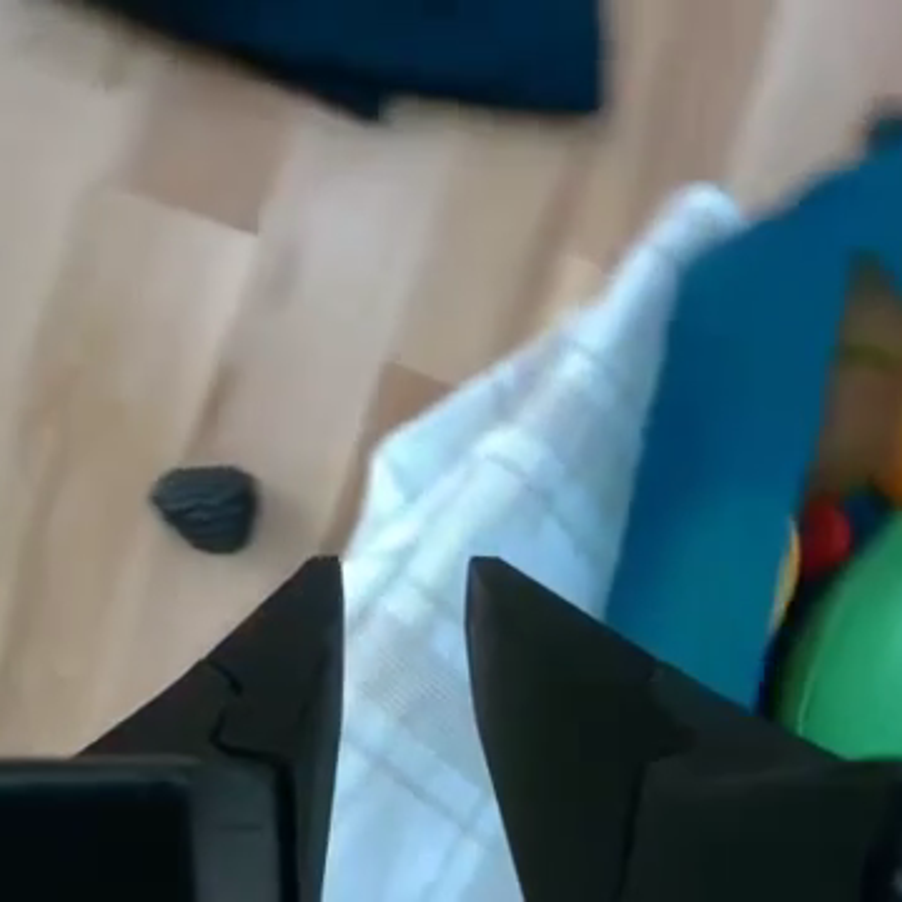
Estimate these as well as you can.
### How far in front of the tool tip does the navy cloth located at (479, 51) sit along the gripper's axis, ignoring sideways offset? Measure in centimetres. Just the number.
15.4

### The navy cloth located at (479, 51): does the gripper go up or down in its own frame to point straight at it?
up

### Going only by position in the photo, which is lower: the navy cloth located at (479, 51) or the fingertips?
the fingertips

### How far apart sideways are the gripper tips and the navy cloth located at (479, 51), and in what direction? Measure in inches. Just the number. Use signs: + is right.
1.1

